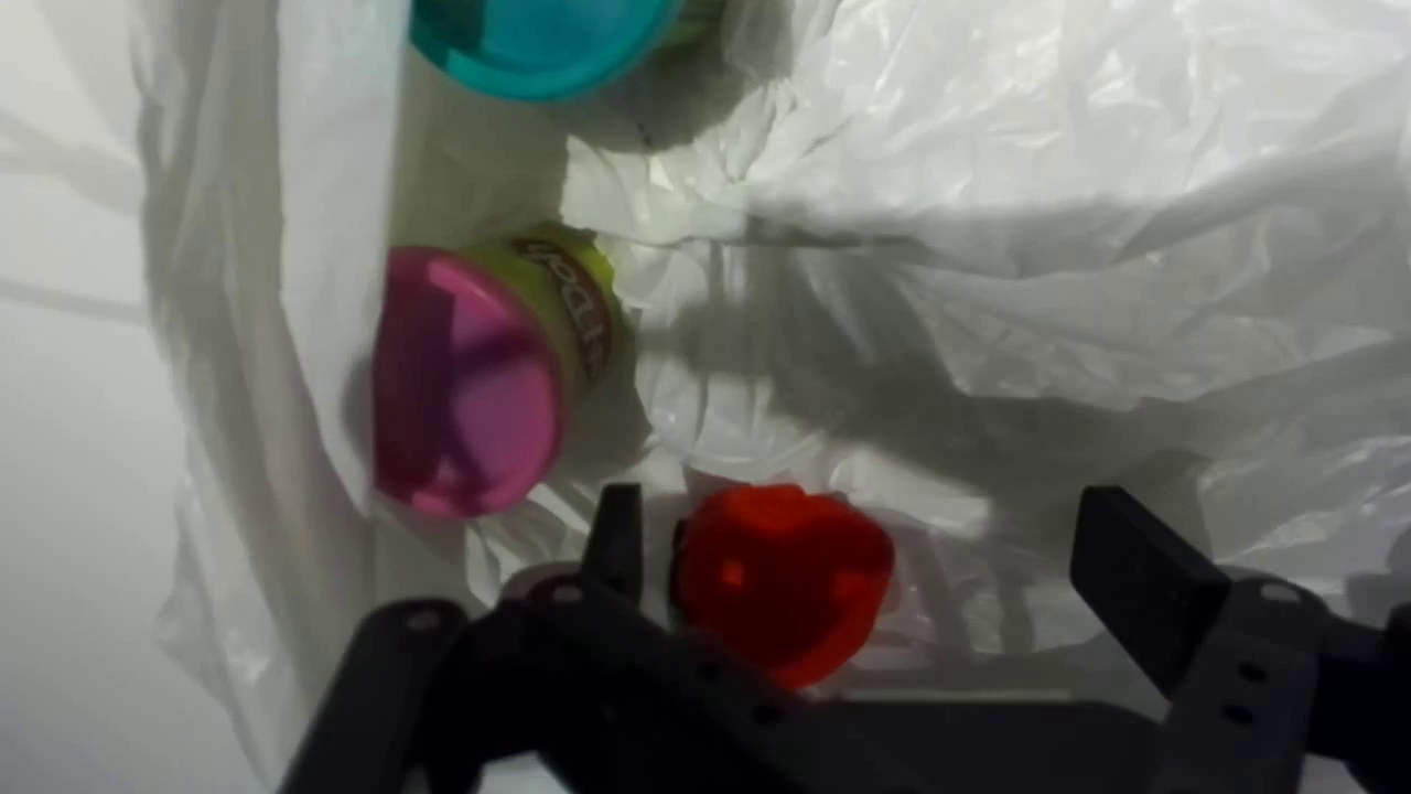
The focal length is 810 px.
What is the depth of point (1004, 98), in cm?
14.1
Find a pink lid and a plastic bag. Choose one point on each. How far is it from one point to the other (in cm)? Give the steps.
Pink lid: pixel (467, 378), depth ≈ 14.0 cm
Plastic bag: pixel (1001, 229), depth ≈ 14.8 cm
Gap across the image ≈ 9.9 cm
Depth gap = 14.8 - 14.0 = 0.8 cm
Total distance = √(gap across the image² + depth gap²) = √(9.9² + 0.8²) = 9.9 cm
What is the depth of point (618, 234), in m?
0.17
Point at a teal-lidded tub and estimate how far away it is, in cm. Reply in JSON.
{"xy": [536, 51], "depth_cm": 11.4}
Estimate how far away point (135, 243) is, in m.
0.23
